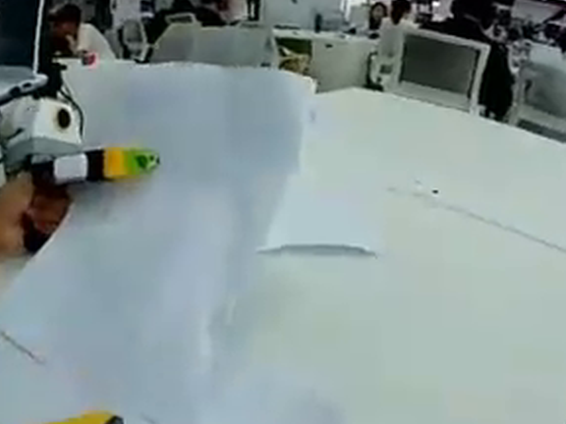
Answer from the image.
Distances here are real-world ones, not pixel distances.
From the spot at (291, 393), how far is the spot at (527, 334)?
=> About 201 mm
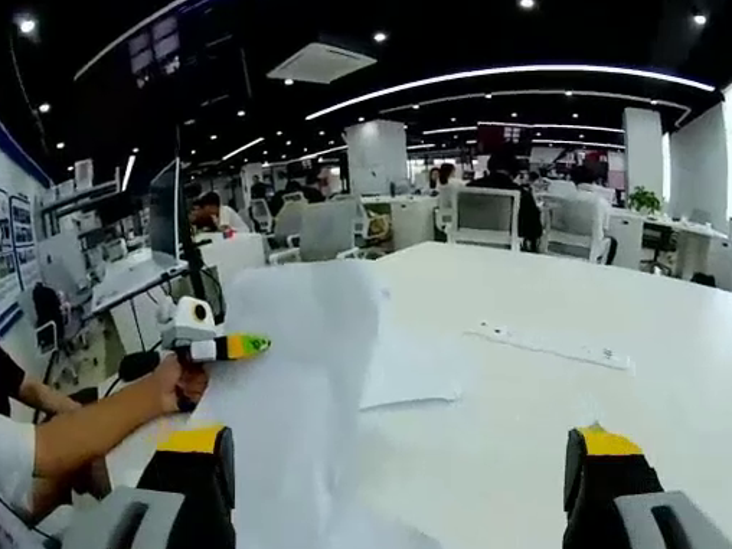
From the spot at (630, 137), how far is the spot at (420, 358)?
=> About 5802 mm
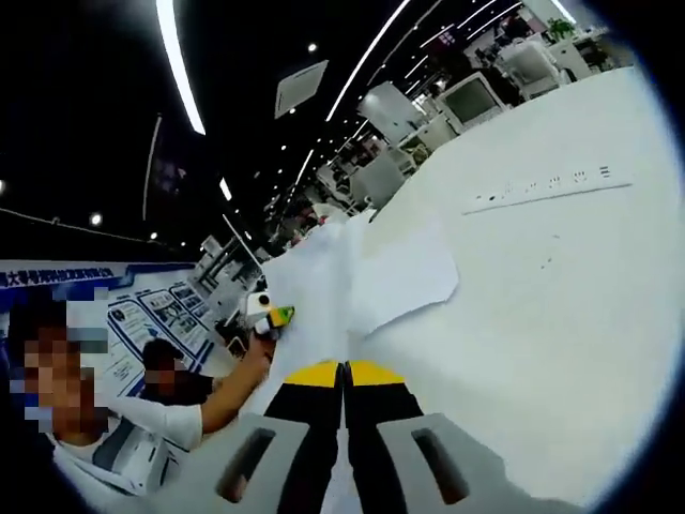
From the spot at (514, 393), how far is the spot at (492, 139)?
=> About 740 mm
